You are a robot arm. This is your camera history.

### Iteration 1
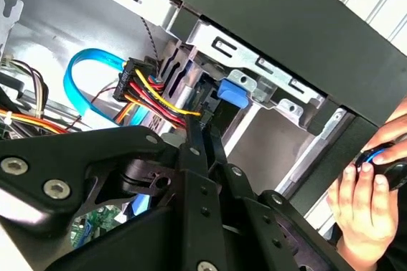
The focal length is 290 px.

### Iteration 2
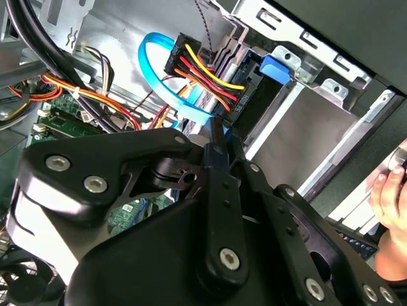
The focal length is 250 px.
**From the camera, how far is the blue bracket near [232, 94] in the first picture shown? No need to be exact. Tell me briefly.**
6 inches.

